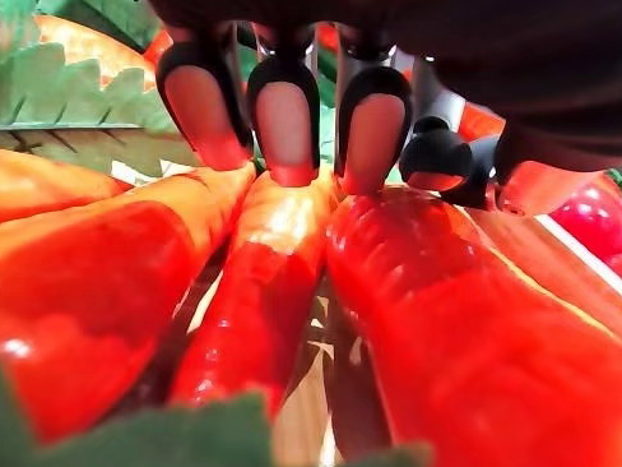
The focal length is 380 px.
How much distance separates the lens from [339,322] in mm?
132

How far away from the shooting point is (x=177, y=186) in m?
0.139

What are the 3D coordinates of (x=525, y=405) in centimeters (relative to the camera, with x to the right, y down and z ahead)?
(3.7, 3.0, 6.4)

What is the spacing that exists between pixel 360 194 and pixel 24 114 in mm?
130

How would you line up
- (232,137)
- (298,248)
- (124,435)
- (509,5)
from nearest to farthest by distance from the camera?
(509,5) → (124,435) → (232,137) → (298,248)

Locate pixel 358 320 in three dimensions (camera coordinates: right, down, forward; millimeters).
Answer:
(14, 25, 109)

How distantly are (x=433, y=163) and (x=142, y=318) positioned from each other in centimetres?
9.2

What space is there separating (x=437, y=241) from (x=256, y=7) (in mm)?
69

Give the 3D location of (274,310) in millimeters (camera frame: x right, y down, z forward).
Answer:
(-10, 22, 110)

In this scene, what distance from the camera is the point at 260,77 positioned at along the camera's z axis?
83 mm

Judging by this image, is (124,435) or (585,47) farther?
(124,435)

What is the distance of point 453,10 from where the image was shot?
2.09 inches

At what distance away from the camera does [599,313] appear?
0.134 metres

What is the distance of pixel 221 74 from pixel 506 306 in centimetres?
7.8

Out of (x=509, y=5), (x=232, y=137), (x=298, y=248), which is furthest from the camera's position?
(x=298, y=248)

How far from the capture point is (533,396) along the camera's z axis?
64mm

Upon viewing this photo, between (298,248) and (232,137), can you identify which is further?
(298,248)

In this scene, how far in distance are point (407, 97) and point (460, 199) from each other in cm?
5.4

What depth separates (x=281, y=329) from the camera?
0.108 metres

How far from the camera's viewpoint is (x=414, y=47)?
0.212 feet

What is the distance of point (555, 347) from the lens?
7.0cm

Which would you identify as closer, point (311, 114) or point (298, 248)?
point (311, 114)

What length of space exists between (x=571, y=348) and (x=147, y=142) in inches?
6.60
